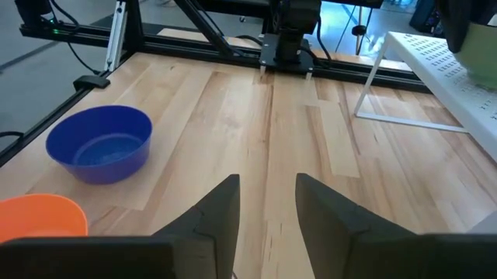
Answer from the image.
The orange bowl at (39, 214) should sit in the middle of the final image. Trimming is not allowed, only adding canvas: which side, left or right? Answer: left
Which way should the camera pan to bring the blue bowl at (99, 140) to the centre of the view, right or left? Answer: left
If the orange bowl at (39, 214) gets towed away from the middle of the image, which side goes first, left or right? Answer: left
